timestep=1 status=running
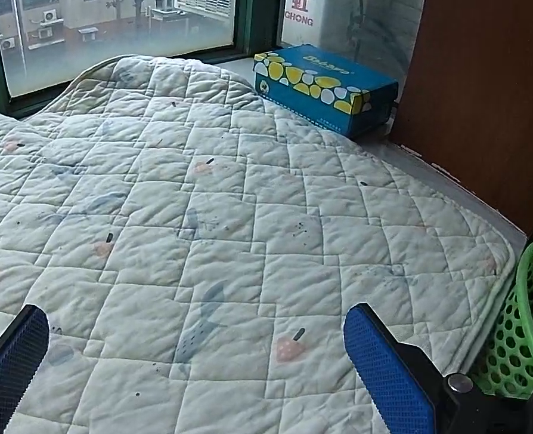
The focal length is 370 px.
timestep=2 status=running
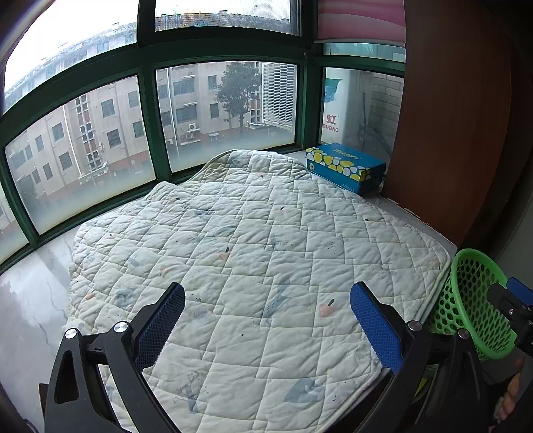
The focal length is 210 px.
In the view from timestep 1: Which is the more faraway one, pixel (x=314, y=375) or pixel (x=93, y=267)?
Pixel (x=93, y=267)
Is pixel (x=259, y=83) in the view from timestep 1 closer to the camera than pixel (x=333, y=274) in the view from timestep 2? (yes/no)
No
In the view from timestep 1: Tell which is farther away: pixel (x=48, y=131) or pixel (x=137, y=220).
Pixel (x=48, y=131)
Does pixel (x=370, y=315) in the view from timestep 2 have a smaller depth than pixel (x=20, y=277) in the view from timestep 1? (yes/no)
Yes
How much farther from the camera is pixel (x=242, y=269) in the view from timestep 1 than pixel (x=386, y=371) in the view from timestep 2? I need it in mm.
161 millimeters
